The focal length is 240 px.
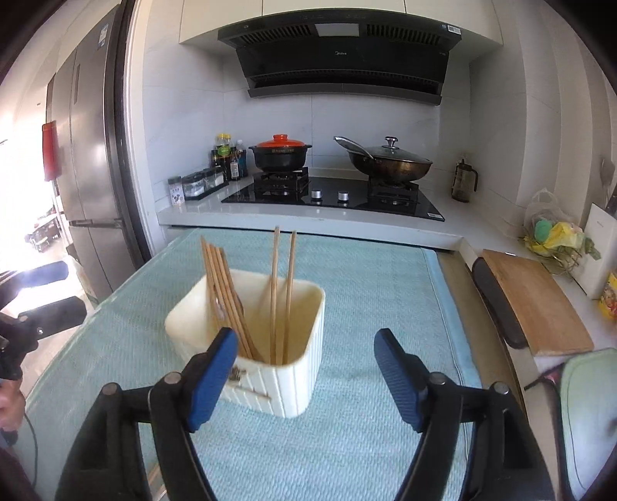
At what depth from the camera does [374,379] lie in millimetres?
297

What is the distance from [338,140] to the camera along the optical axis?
53.0 centimetres

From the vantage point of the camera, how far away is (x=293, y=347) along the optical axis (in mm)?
299

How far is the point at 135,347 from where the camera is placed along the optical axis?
32.6 centimetres

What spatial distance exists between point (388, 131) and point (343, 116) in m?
0.23

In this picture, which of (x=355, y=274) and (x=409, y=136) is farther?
(x=409, y=136)

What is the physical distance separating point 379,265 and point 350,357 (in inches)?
10.66

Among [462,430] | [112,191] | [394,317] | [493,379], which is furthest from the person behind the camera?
[112,191]

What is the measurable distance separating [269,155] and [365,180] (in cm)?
46.8

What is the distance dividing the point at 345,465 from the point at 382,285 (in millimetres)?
359

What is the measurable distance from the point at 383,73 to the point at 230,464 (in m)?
1.21

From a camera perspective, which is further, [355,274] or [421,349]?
[355,274]

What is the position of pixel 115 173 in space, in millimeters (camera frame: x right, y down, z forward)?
(-694, -342, 611)

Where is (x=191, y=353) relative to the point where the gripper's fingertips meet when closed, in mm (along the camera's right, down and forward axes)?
(-119, 53, 84)

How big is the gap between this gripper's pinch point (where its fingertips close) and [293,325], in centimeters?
16.9

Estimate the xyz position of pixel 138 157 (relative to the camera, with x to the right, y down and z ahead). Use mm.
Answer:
(-567, -375, 595)

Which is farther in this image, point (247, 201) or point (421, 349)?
point (247, 201)

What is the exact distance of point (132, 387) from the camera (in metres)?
0.26

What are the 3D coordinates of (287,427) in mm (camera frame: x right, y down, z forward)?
(-22, 197, 243)

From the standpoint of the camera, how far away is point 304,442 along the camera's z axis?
224 mm

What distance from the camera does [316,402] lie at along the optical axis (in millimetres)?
273

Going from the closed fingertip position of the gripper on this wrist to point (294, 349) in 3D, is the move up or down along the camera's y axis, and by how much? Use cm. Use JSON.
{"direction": "down", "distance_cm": 7.2}

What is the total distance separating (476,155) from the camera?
0.77 m

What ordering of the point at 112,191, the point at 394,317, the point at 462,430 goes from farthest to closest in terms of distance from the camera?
1. the point at 112,191
2. the point at 394,317
3. the point at 462,430

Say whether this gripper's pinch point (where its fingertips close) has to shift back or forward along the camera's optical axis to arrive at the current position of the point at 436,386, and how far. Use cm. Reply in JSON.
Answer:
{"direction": "back", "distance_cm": 6.3}

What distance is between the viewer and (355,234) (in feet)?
2.07

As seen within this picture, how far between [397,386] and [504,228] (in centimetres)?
83.9
